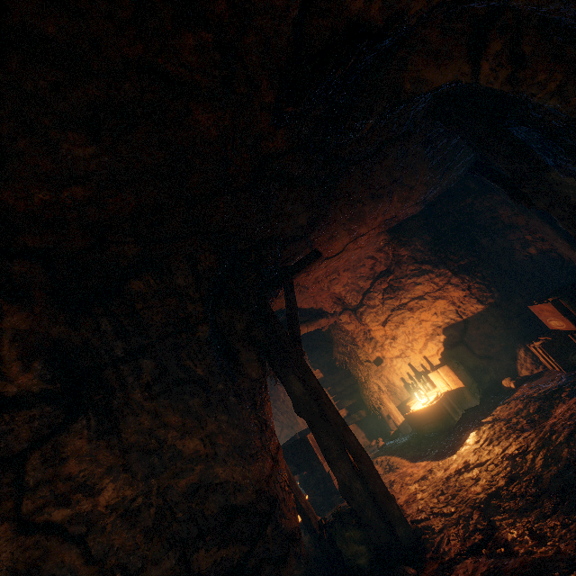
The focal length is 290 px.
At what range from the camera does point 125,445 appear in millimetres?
3086

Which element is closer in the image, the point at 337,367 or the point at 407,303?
the point at 407,303

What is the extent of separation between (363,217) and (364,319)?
3867 mm

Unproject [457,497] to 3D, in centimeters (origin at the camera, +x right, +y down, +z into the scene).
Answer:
(247, 304, 419)

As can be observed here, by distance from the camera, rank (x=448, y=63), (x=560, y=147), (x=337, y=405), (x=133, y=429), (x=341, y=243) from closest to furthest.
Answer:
(x=448, y=63) → (x=133, y=429) → (x=560, y=147) → (x=341, y=243) → (x=337, y=405)

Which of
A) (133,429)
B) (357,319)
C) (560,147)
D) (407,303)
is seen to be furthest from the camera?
(357,319)

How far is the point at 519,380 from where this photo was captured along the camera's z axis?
20.0 ft

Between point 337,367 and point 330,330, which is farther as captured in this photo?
point 337,367

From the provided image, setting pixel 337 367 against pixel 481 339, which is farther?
pixel 337 367

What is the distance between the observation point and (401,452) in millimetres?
6773

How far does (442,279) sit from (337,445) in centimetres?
529

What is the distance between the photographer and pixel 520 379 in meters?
6.15

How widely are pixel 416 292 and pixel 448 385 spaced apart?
245 centimetres

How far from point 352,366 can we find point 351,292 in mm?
2322

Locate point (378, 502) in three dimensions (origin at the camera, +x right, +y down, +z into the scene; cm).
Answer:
(121, 287, 386)

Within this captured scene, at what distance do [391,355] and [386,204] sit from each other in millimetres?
4675

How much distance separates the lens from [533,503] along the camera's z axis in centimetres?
328

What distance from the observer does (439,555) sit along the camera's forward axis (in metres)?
3.39

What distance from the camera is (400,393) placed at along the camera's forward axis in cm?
886

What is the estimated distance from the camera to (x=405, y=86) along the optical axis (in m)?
2.95

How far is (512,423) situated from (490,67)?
17.0 feet

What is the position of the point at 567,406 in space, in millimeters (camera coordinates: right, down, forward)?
(4215, 1785, 4344)

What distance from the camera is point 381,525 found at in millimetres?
3771
